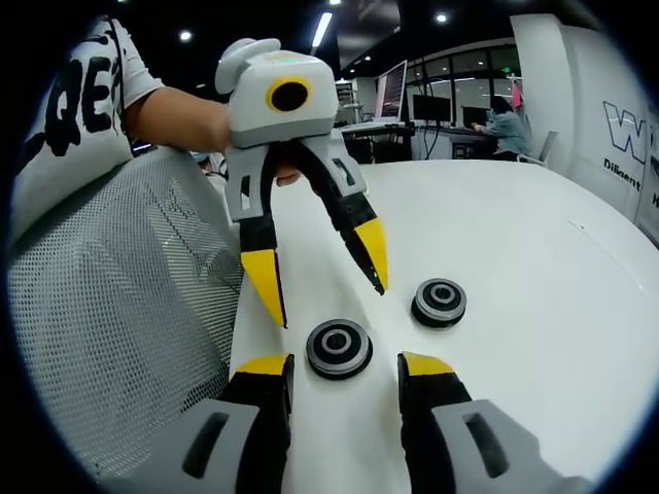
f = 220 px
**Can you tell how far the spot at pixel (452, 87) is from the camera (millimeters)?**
That's 2654 mm.

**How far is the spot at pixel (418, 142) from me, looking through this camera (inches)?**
It's roughly 74.2 in from the lens.

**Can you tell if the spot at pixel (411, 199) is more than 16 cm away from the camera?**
yes

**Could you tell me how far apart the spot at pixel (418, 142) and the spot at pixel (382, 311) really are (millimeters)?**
I get 2197 mm.

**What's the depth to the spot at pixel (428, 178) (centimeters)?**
44.8 cm or so.

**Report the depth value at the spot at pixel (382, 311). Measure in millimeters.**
Looks like 171 mm.

